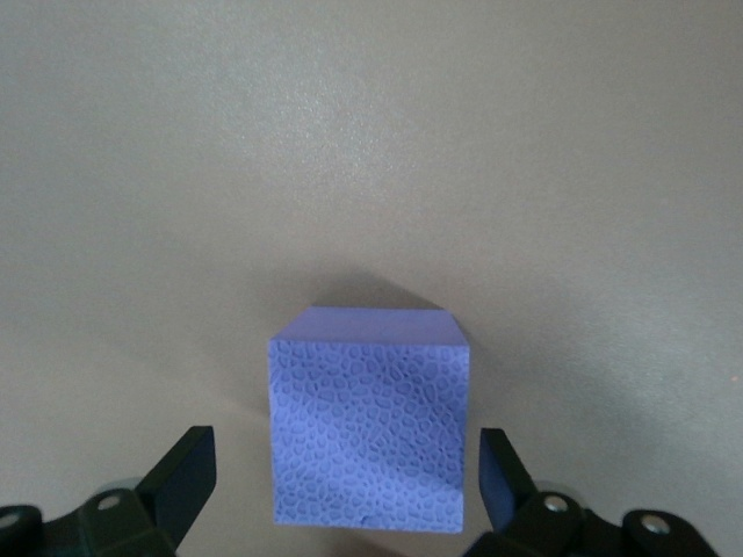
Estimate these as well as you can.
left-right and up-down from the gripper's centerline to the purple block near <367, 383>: 0.8 centimeters to the right / 3.5 centimeters up
